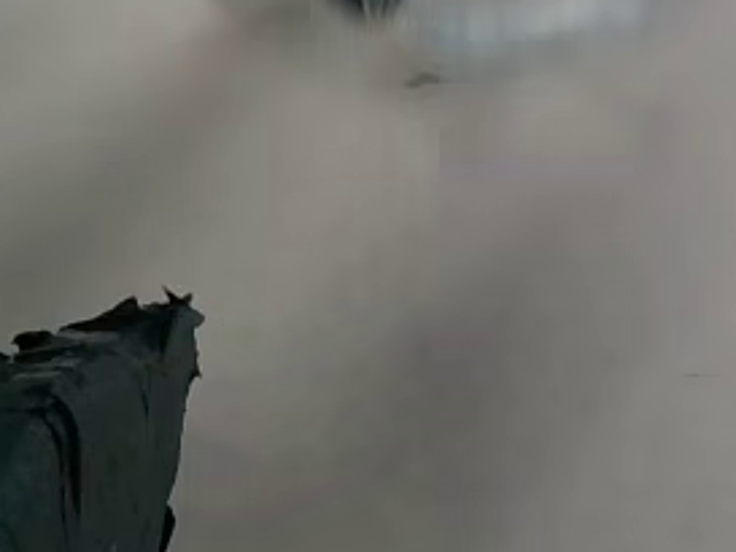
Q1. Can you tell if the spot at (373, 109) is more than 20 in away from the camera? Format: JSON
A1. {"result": false}

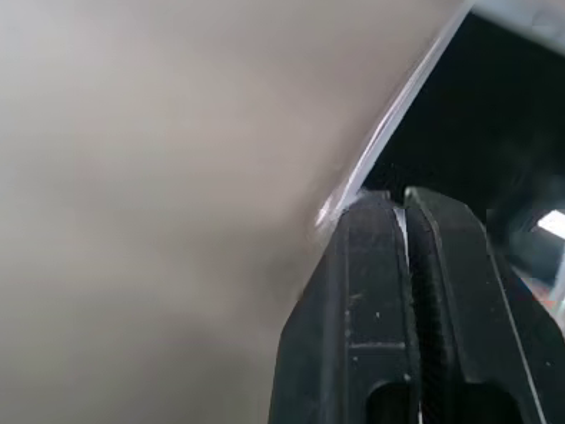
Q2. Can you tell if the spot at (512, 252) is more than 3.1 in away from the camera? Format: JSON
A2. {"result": true}

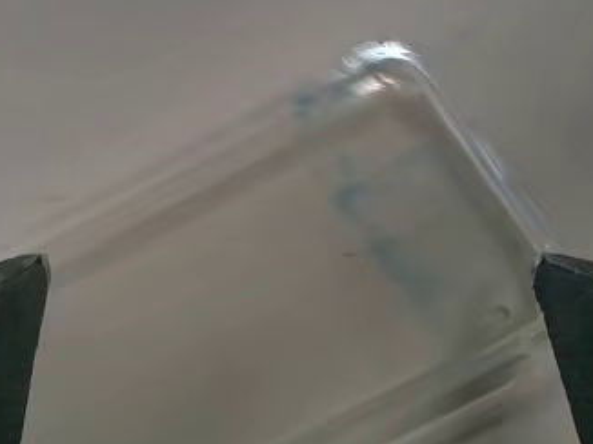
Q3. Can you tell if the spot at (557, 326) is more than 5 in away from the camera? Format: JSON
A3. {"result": false}

